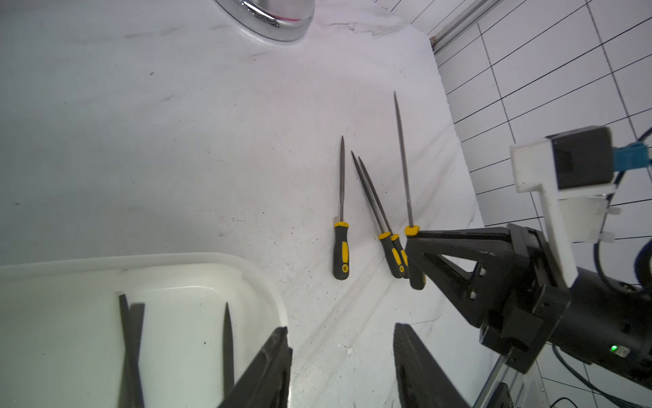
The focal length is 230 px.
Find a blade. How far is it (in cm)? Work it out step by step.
Location: (342, 136)
Edge pixels: (342, 135), (342, 221)
Apparent size = 221 − 135 = 86 px
Actual size ≈ 11.5 cm
Distance = focal length × actual size / apparent size = 230 × 11.5 / 86 = 30.8 cm
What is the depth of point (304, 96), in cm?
29.8
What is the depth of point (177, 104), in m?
0.20
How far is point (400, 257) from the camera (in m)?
0.32
